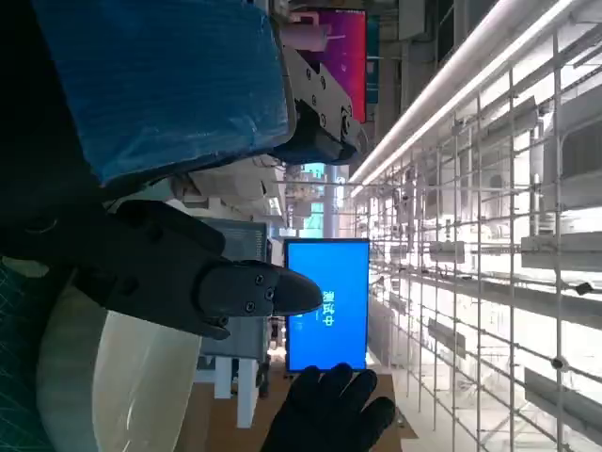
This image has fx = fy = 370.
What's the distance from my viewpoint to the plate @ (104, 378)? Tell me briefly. The plate @ (104, 378) sits about 32 cm away.
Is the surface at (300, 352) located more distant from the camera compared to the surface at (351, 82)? No.
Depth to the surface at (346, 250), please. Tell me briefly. The depth is 157 cm.
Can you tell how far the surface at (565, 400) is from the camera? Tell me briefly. It's about 287 cm away.
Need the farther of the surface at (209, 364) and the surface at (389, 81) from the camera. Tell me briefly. The surface at (389, 81), I'd say.
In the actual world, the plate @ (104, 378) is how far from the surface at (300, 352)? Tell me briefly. That's roughly 132 cm.
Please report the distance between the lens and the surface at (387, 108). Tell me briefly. Its depth is about 513 cm.
